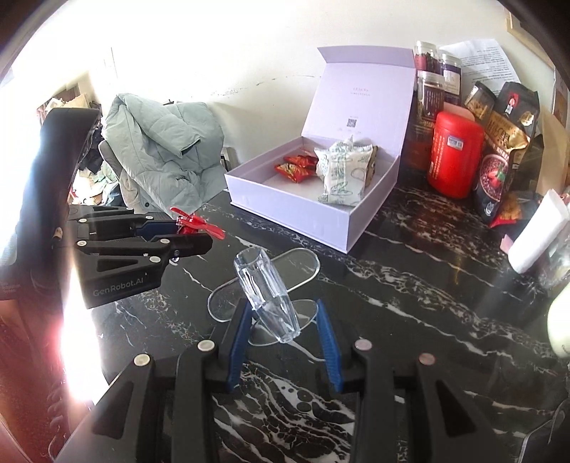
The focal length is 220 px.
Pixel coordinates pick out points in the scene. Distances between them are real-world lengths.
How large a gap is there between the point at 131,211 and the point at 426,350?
0.31 m

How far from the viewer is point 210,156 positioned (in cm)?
85.5

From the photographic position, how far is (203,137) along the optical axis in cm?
77.3

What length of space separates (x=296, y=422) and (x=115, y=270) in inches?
6.84

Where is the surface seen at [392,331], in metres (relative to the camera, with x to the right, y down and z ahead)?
(0.108, 0.083, 0.186)

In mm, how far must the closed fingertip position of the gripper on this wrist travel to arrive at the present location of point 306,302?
101

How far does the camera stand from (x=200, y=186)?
2.844 ft

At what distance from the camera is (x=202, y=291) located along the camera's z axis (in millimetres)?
251

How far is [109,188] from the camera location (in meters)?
1.43

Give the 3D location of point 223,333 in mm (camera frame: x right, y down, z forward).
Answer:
(-26, 38, 87)

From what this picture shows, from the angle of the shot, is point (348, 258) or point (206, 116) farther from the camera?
point (206, 116)

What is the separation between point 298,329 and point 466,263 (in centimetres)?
26.2

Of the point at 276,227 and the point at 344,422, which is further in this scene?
the point at 276,227

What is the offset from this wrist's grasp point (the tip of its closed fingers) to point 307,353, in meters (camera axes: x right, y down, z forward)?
(0.021, 0.062, 0.056)

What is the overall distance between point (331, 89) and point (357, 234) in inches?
14.32

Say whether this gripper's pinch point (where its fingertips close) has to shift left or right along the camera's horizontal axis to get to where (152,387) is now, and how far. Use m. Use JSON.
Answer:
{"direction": "left", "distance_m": 0.047}

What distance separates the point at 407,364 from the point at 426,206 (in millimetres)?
339

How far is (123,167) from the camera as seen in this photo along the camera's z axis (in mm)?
595

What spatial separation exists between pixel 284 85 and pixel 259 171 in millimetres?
439

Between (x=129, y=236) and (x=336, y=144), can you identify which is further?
(x=336, y=144)

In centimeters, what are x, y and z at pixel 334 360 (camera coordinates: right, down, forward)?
(2.0, 4.4, 7.6)

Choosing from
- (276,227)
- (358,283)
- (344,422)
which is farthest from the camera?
(276,227)

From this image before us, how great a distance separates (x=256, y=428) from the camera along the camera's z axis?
13.7cm

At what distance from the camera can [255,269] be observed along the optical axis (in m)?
0.13

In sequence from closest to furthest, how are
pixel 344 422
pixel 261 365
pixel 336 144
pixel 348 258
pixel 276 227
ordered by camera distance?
1. pixel 344 422
2. pixel 261 365
3. pixel 348 258
4. pixel 276 227
5. pixel 336 144

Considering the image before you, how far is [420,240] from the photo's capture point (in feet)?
0.87

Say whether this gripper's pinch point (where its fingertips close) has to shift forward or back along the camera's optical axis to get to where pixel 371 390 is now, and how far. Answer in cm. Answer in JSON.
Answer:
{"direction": "back", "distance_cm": 7.5}
